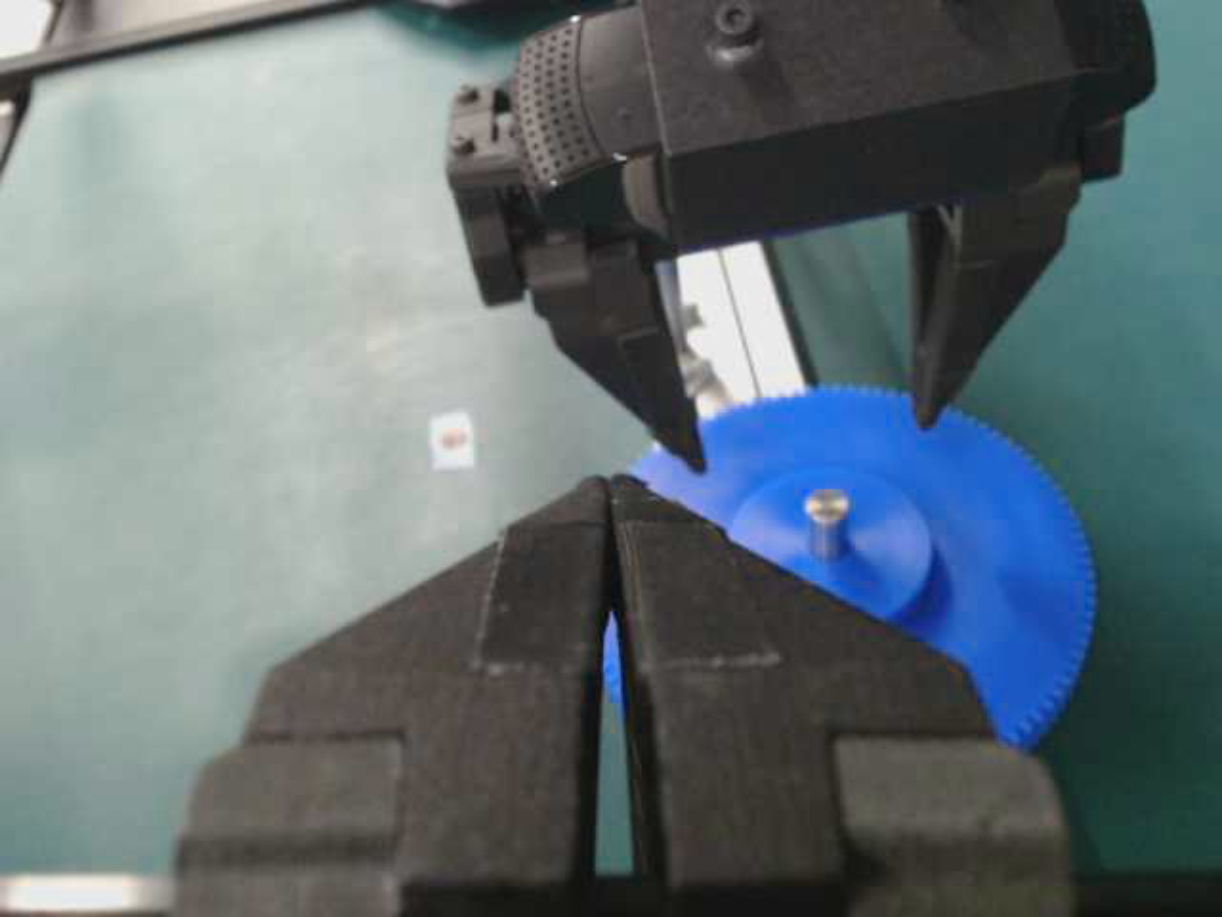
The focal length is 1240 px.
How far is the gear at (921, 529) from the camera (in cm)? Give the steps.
Actual size ≈ 12.1 cm
Edges: (748, 406), (1087, 647)
Size in the image = √((1087 − 748)² + (647 − 406)²) = 416 px
Depth = focal length × actual size ÷ size in the image = 1240 × 12.1 ÷ 416 = 36.1 cm
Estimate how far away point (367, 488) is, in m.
0.454
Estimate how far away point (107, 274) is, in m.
0.558
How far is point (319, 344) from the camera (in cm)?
50.6
